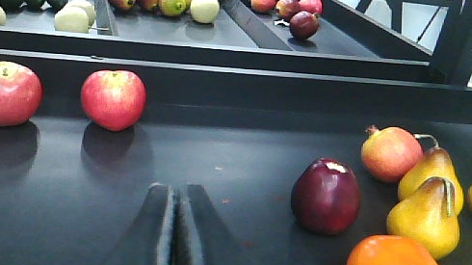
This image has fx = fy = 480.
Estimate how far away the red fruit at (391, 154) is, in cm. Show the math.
Actual size ≈ 8.1 cm
Endpoints: (367, 129), (407, 170)
Size in the image = √((407 − 367)² + (170 − 129)²) = 57 px
Distance from the camera = focal length × actual size ÷ size in the image = 480 × 8.1 ÷ 57 = 68.2 cm
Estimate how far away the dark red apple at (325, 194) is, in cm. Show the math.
Actual size ≈ 8.6 cm
Endpoints: (325, 158), (325, 234)
Size in the image = 234 − 158 = 76 px
Distance from the camera = focal length × actual size ÷ size in the image = 480 × 8.6 ÷ 76 = 54.3 cm
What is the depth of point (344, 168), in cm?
55.6
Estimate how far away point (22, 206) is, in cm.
54.6
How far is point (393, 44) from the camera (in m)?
1.237
